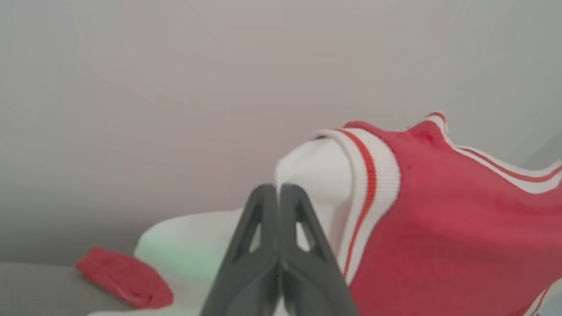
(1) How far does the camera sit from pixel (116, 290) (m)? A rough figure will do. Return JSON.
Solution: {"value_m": 0.30}
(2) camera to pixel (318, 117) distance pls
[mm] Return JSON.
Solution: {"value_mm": 427}
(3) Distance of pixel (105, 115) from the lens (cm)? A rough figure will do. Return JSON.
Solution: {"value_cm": 36}
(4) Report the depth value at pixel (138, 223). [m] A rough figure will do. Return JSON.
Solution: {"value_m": 0.45}
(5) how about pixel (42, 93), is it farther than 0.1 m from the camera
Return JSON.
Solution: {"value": true}
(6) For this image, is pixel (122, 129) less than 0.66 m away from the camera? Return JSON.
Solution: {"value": true}
